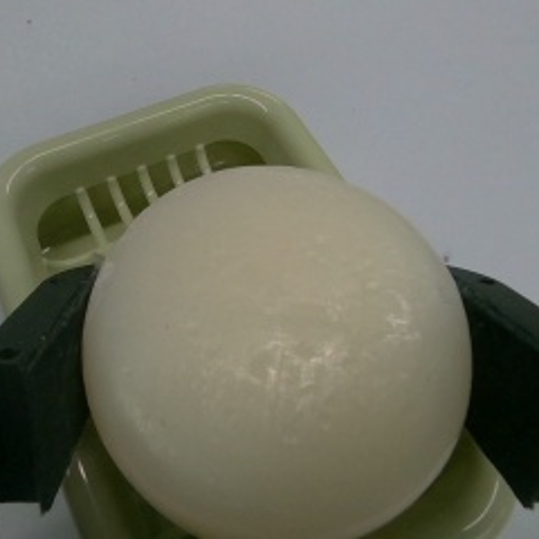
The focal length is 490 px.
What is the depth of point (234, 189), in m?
0.084
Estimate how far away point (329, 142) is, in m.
0.167
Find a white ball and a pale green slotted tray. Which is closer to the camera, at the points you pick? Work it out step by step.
White ball: at (277, 340), depth ≈ 6.9 cm
Pale green slotted tray: at (68, 192), depth ≈ 12.7 cm
Comparison: 6.9 < 12.7
Closer: white ball
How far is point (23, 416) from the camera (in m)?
0.066
